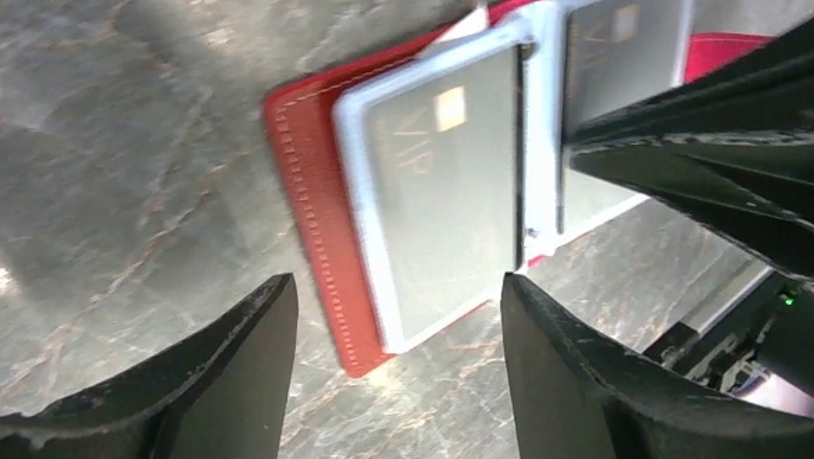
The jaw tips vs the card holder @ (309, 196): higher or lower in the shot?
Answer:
lower
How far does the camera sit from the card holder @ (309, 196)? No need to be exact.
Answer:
0.16 m
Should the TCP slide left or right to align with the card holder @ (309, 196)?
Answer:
left
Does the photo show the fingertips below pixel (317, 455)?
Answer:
no
